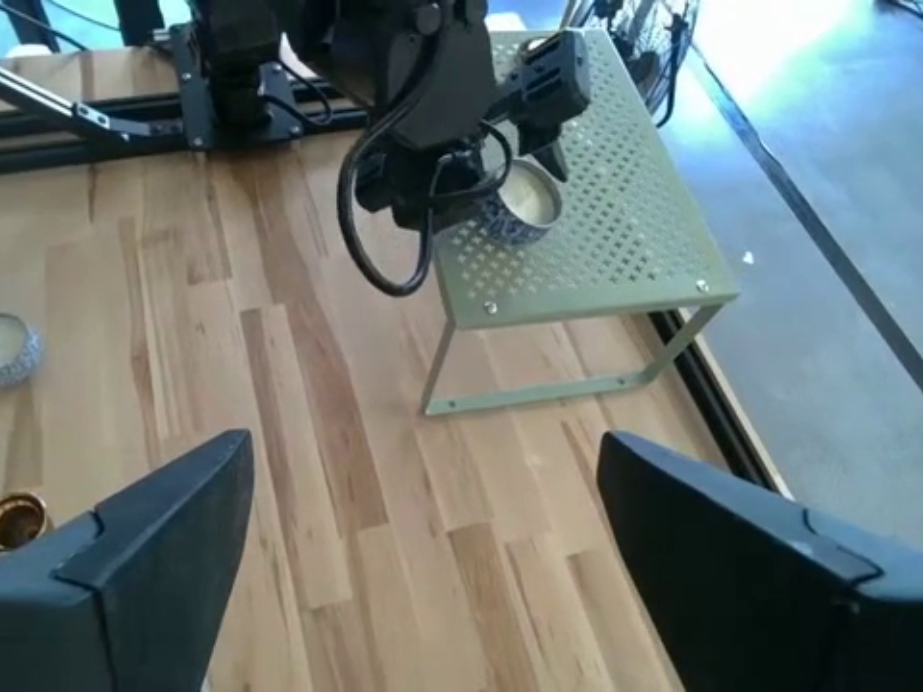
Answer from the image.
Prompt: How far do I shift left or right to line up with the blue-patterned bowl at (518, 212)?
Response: Right by 92 mm.

